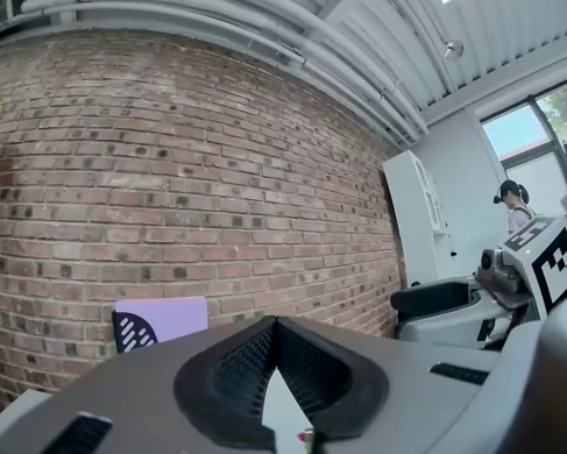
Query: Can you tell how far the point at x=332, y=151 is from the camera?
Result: roughly 111.1 cm
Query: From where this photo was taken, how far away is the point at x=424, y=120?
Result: roughly 195.4 cm
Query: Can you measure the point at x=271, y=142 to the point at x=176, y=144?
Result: roughly 44.7 cm
